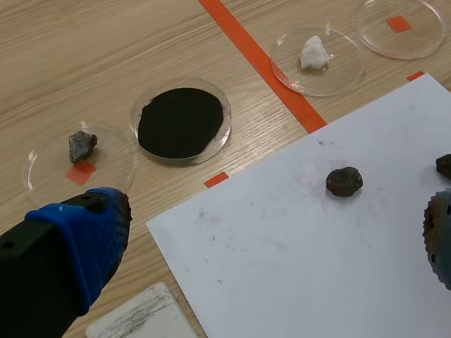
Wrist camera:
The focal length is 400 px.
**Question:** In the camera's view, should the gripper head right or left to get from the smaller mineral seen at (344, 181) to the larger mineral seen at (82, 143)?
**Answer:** Left.

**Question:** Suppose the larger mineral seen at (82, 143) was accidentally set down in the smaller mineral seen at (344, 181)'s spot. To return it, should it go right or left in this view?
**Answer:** Left.

